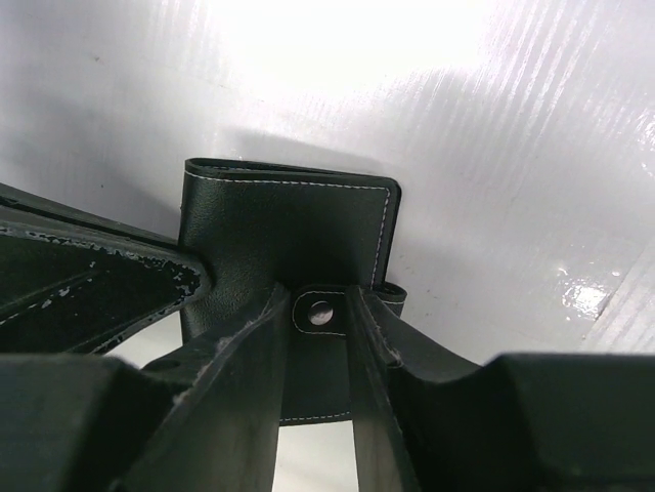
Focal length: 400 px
From where the picture was taken, the spot at <119, 104> is about 149mm away.
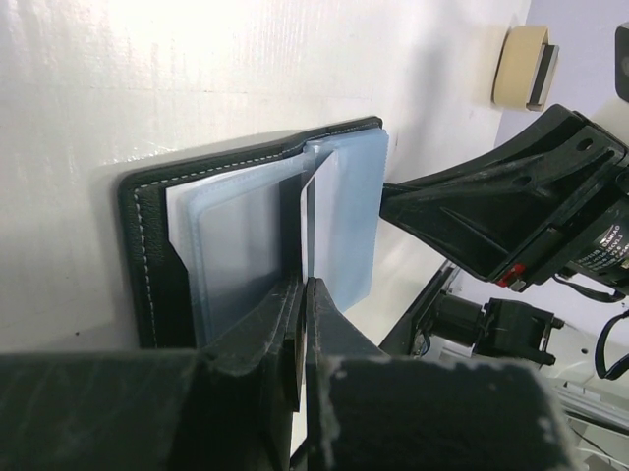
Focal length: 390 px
From where the picture was taken, the spot at <272, 217> is about 141mm away.
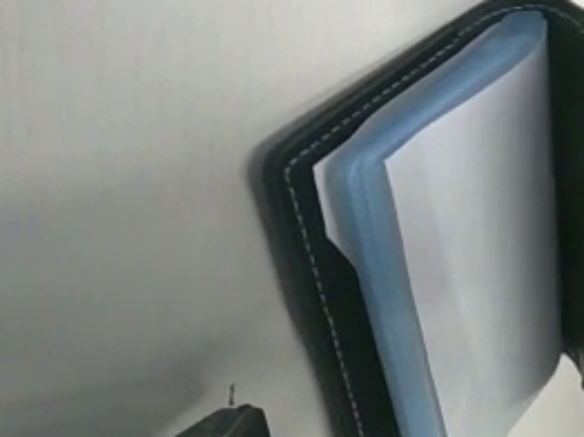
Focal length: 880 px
From where the picture was taken, the spot at <402, 351> is about 180mm away.
